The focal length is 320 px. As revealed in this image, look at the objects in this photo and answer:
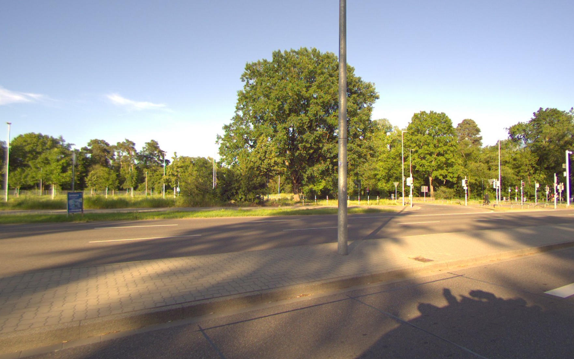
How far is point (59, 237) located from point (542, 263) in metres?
11.3

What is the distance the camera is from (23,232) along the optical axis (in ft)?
30.8

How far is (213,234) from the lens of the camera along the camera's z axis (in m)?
9.27

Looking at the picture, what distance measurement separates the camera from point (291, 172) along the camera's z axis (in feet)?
145

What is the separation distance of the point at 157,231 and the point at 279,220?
547 cm

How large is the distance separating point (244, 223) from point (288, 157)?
3033 centimetres

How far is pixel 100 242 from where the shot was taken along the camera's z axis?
7.69 m

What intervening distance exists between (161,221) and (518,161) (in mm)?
90529

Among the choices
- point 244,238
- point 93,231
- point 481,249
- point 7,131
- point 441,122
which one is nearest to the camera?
point 481,249

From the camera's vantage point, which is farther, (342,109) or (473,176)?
(473,176)

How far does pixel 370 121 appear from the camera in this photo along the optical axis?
43206 mm

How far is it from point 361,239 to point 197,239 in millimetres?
4229

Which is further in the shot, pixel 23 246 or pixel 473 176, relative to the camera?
pixel 473 176

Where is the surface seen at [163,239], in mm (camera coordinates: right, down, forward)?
(-3236, 1502, 8357)

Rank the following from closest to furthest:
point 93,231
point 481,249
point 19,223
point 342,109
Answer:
point 342,109 < point 481,249 < point 93,231 < point 19,223

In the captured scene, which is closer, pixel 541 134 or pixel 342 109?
pixel 342 109

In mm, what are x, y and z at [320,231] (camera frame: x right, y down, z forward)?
(1068, 1597, 10219)

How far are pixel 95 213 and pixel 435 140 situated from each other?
77.1 metres

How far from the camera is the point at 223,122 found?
151 ft

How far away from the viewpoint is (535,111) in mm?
80585

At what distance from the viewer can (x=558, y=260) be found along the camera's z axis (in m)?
6.78

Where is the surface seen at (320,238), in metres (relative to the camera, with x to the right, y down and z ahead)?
(0.90, 1.55, 8.80)

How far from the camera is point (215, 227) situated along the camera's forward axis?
11.4 metres
